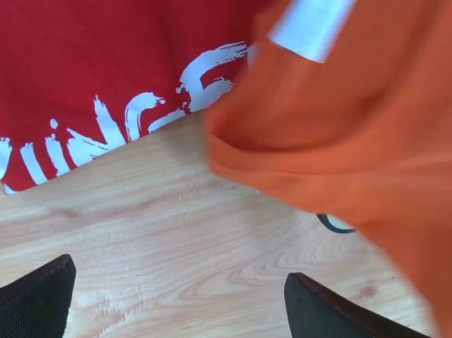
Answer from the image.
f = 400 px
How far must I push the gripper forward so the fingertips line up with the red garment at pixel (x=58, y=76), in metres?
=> 0.147 metres
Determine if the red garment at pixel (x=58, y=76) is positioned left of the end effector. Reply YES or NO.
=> YES
